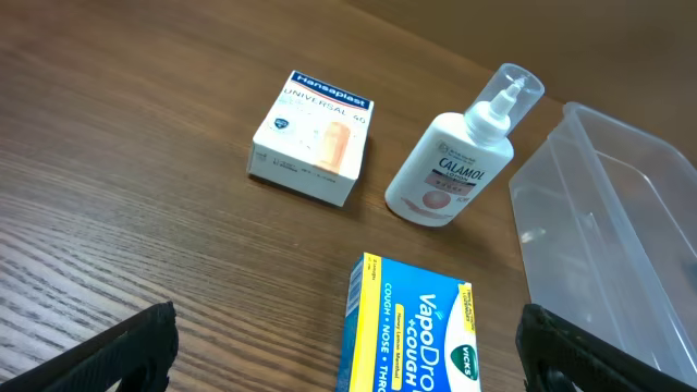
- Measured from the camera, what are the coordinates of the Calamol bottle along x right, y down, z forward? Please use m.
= [0.076, -0.029, 0.239]
